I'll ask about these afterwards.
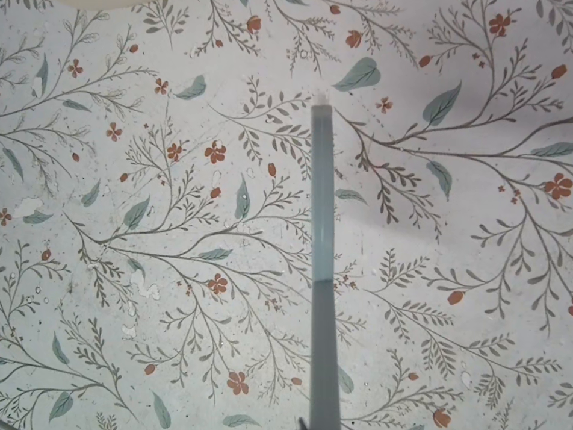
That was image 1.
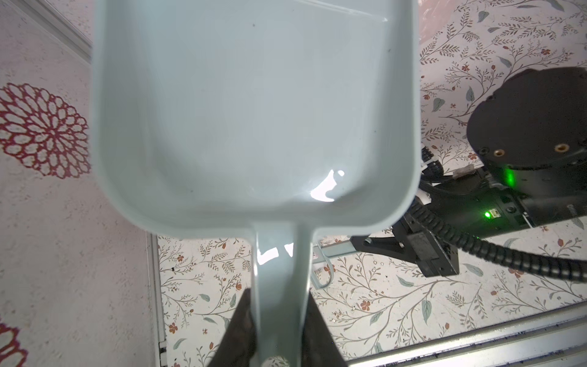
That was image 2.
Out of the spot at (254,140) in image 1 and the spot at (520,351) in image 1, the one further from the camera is the spot at (254,140) in image 1.
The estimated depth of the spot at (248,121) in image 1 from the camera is 0.315 m.
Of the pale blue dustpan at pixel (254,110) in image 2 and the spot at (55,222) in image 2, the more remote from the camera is the spot at (55,222) in image 2.
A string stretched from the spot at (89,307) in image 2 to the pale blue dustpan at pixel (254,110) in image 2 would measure 0.487 m.
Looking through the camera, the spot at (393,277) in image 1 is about 0.278 m away.
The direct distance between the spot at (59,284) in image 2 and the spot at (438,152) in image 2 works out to 0.701 m.
